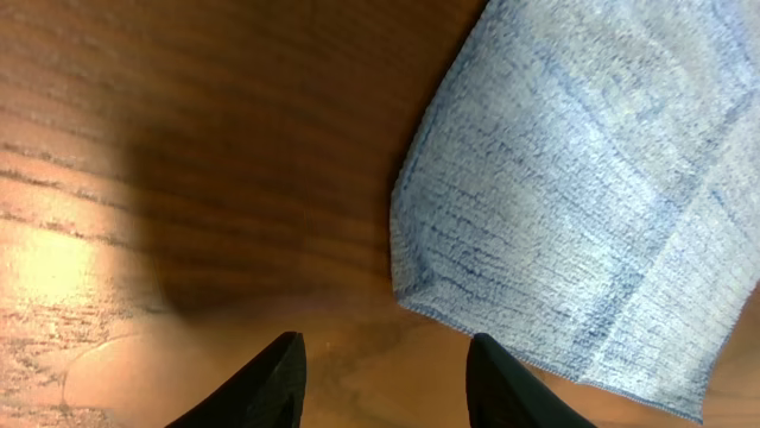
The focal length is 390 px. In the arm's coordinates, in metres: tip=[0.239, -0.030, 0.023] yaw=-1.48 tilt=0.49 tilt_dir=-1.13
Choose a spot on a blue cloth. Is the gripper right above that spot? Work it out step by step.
Blue cloth: pixel (576, 208)
Going straight down, the gripper lands at: (330, 287)
Error right in the picture ≈ 0.110 m
Error up in the picture ≈ 0.015 m
Picture right, in the arm's axes = (cos(yaw), sin(yaw)) = (cos(-1.48), sin(-1.48)) = (0.091, -0.996)
Picture up, in the arm's axes = (-sin(yaw), cos(yaw)) = (0.996, 0.091)
Move = error right × picture right + error up × picture up = 0.110 × (0.091, -0.996) + 0.015 × (0.996, 0.091) = (0.025, -0.108) m
Goal = tip + move = (0.239, -0.030) + (0.025, -0.108) = (0.264, -0.138) m
Length of the move = √(0.025² + (-0.108)²) = 0.111 m
Lined up (within 0.02 m)? 0.111 ≥ 0.02, so no
